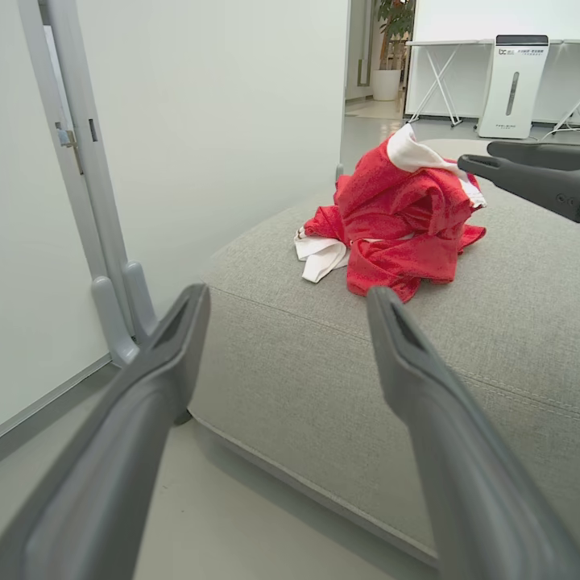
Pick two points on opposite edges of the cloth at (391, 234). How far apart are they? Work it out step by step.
Physical size: about 15.0 cm
Endpoints: (348, 288), (451, 160)
Apparent size = sqrt((451 - 348)^2 + (288 - 160)^2) = 164 px
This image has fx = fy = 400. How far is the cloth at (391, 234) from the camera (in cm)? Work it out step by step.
Depth = focal length * physical size / apparent size = 400 * 15.0 / 164 = 36.6 cm
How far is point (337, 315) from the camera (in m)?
0.401
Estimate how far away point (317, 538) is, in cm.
50.8
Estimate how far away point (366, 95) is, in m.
4.315
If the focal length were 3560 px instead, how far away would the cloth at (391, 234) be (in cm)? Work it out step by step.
Depth = focal length * physical size / apparent size = 3560 * 15.0 / 164 = 325.6 cm
